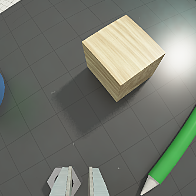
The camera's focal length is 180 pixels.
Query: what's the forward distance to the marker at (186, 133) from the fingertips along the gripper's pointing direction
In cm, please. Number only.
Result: 4.9
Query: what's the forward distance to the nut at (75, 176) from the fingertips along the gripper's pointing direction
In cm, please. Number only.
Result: 3.9
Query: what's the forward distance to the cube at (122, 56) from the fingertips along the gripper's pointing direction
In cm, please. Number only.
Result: 5.7
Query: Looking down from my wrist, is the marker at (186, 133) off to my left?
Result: no
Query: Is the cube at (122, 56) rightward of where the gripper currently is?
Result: yes
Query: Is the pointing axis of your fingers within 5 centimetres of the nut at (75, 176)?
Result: yes
